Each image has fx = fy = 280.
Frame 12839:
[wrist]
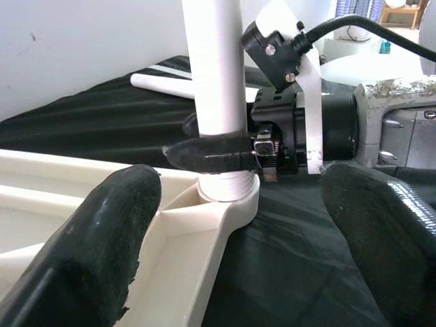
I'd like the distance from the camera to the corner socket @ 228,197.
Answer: The camera is 0.221 meters from the corner socket @ 228,197.
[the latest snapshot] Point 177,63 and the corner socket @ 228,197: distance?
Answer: That's roughly 0.577 meters.
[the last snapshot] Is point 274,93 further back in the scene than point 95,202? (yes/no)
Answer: Yes.
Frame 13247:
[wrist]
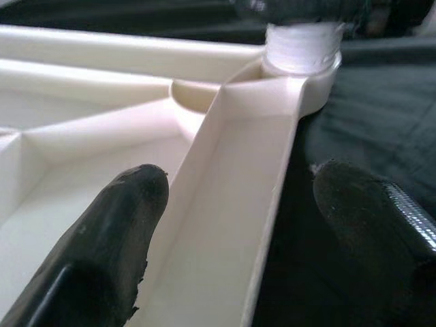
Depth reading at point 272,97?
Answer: Maybe 0.213 meters.
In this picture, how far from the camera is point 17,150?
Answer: Somewhere near 0.192 meters.
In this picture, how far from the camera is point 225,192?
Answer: The camera is 0.174 meters from point 225,192.
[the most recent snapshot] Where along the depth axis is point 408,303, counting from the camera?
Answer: Around 0.061 meters.
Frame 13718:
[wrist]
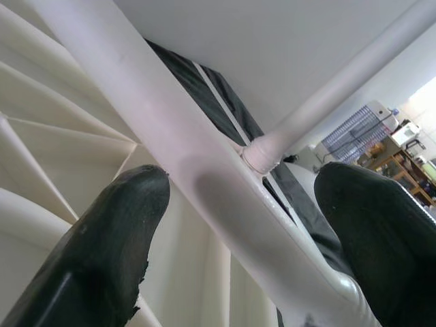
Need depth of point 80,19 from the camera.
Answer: Estimated at 0.136 meters.
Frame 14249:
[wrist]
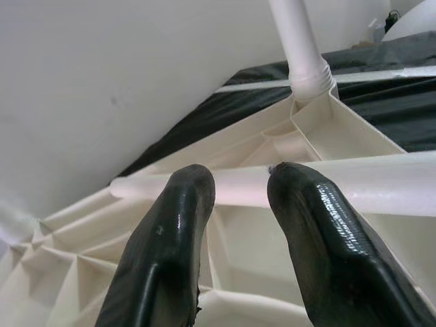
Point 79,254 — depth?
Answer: Close to 0.300 meters.
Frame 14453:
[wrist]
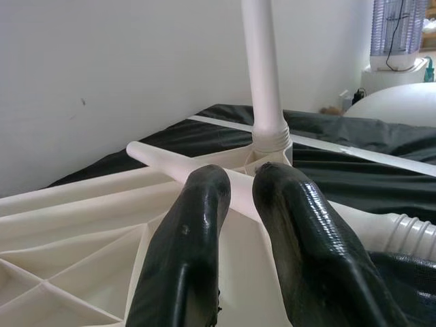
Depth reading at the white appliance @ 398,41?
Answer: 1.146 meters.
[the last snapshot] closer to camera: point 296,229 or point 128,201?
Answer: Point 296,229 is in front.
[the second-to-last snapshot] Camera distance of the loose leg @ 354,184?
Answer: Looks like 0.176 meters.
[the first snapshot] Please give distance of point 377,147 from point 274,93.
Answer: 0.075 meters
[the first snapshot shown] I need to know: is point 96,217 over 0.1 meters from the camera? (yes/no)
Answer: No.
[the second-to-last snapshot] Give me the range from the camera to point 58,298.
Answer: Depth: 0.261 meters.
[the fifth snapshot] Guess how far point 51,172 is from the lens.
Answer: It's roughly 0.501 meters from the lens.
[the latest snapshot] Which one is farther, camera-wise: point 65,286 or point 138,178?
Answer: Point 138,178 is further away.
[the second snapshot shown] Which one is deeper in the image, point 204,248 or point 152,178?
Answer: Point 204,248 is more distant.
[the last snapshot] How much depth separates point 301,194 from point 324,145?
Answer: Looks like 0.379 meters.
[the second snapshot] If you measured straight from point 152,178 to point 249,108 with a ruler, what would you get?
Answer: My estimate is 0.145 meters.
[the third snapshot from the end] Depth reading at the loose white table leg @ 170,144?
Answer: Roughly 0.132 meters from the viewpoint.
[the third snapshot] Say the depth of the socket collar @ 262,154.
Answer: Roughly 0.395 meters.
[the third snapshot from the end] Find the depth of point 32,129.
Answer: Around 0.198 meters.
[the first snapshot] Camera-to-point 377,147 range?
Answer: Somewhere near 0.167 meters.
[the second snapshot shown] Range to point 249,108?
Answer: About 0.219 meters from the camera.
